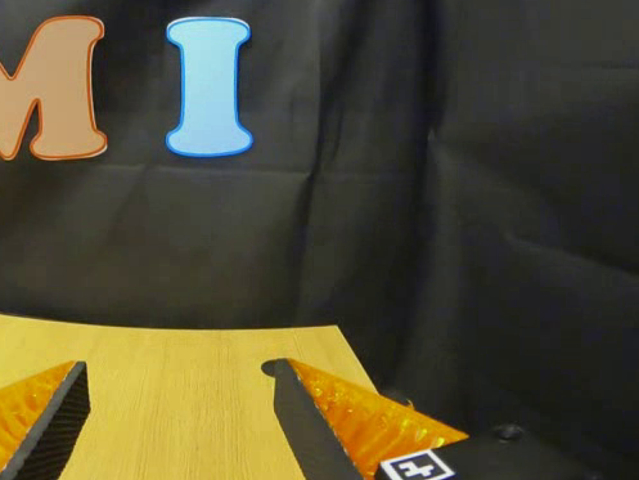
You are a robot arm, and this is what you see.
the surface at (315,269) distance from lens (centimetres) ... 80.3
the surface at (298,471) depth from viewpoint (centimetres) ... 37.6
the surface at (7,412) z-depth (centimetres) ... 8.6
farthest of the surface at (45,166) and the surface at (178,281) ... surface at (178,281)
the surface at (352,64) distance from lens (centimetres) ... 74.7
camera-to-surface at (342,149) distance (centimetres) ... 76.9
